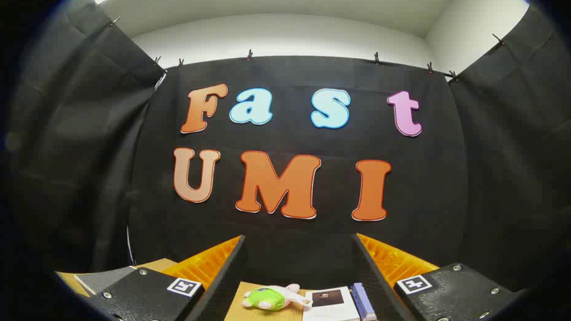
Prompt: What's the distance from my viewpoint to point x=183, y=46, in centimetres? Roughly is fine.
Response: About 166 cm.

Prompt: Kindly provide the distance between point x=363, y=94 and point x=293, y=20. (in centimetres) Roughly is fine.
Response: About 165 cm.

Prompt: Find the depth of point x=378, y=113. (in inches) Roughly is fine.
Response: About 34 in.

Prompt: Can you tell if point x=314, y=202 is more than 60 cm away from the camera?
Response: Yes.

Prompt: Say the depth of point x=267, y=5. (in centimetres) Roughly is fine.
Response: About 164 cm.

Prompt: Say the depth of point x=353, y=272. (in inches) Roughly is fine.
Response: About 28 in.

